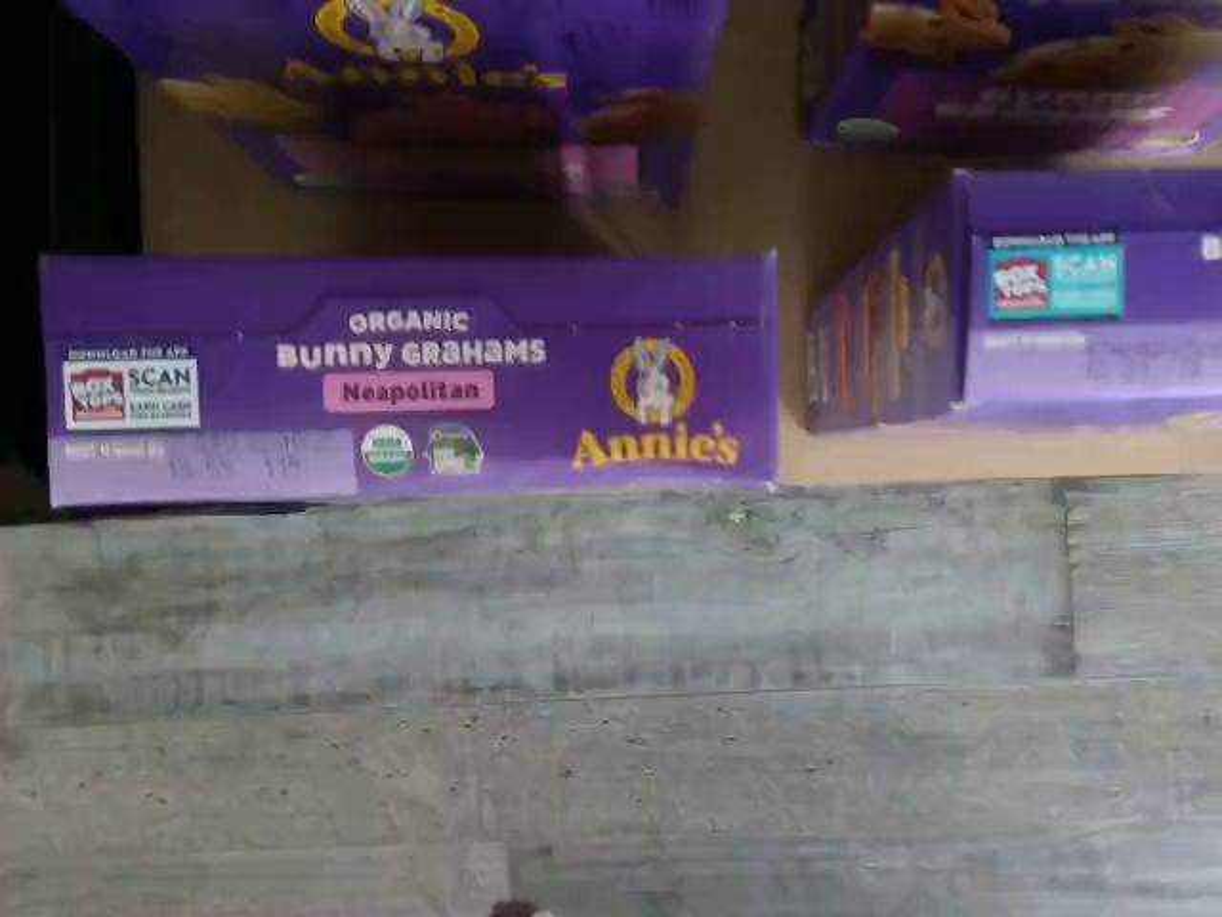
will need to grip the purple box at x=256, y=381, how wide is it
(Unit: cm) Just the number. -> 4.3
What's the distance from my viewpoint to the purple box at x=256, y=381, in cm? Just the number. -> 21.3
